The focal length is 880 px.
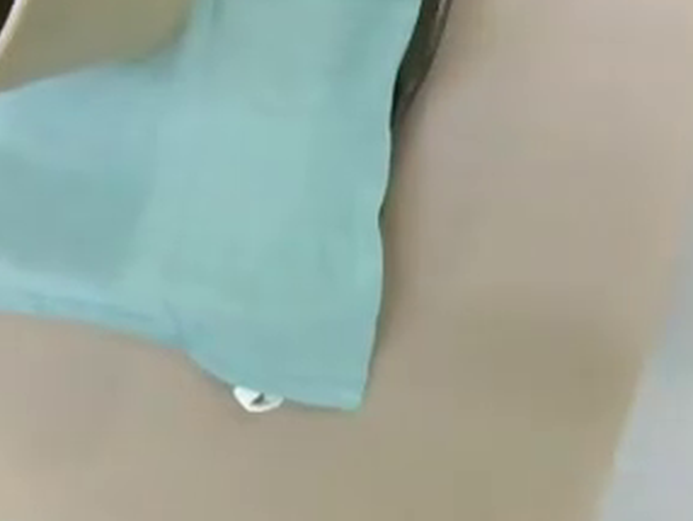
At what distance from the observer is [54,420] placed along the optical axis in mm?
418

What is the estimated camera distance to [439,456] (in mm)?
390

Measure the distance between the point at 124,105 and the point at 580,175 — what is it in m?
0.193

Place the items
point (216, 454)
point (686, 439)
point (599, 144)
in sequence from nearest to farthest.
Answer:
point (599, 144) < point (216, 454) < point (686, 439)

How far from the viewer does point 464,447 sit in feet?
1.270

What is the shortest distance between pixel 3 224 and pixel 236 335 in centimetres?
11.9

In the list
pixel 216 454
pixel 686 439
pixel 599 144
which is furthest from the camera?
pixel 686 439

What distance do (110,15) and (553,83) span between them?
0.176m

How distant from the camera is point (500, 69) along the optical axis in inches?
13.69

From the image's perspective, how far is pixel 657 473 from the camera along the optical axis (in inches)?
51.29

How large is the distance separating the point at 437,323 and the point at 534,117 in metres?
0.097

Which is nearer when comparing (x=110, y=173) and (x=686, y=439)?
(x=110, y=173)

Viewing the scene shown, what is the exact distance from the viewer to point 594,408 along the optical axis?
0.374 meters

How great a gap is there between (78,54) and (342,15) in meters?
0.119

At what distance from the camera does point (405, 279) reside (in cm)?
37.4

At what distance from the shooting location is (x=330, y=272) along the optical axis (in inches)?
13.74

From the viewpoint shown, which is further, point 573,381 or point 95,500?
point 95,500

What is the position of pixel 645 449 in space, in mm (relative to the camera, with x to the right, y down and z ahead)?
(469, 287, 1297)

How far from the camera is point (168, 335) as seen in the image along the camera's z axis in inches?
15.35

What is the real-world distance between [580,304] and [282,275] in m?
0.126

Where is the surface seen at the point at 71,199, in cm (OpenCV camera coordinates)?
(-12.0, -2.8, 37.2)

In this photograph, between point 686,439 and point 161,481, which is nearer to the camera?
point 161,481

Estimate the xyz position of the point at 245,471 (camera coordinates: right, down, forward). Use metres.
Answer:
(-0.048, 0.100, 0.408)
